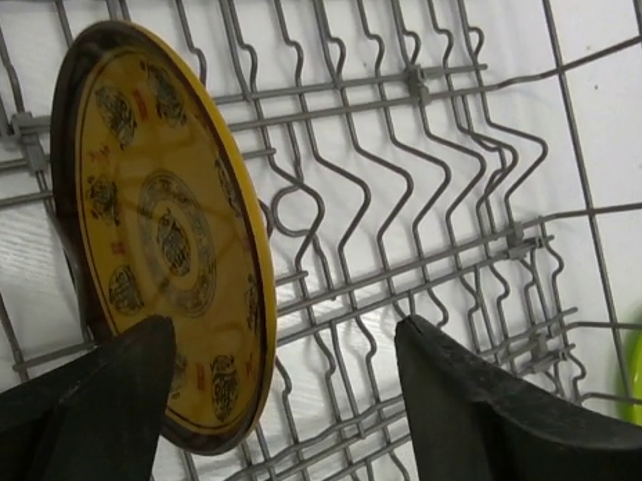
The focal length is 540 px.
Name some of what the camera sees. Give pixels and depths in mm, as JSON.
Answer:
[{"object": "patterned gold plate", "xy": [157, 228], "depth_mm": 197}]

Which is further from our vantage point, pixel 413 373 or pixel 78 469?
pixel 413 373

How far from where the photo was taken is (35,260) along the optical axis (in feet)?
0.768

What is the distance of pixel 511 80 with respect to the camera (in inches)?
15.08

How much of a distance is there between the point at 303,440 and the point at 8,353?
0.154 meters

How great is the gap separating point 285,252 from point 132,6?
0.145 m

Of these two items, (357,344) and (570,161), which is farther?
(570,161)

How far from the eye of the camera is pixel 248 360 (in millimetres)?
155

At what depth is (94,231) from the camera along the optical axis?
0.748 feet

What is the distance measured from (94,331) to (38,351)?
0.98 inches

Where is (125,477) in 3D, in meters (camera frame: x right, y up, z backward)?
(-0.040, -0.048, -0.106)

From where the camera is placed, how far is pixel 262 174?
0.294 metres

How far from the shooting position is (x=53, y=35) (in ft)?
0.803

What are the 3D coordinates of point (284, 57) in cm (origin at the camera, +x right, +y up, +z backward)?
(-2.1, 10.2, -30.7)

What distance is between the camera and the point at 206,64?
11.10 inches

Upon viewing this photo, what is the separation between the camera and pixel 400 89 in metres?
0.347

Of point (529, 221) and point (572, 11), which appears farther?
point (572, 11)

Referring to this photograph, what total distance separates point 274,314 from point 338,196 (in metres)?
0.186
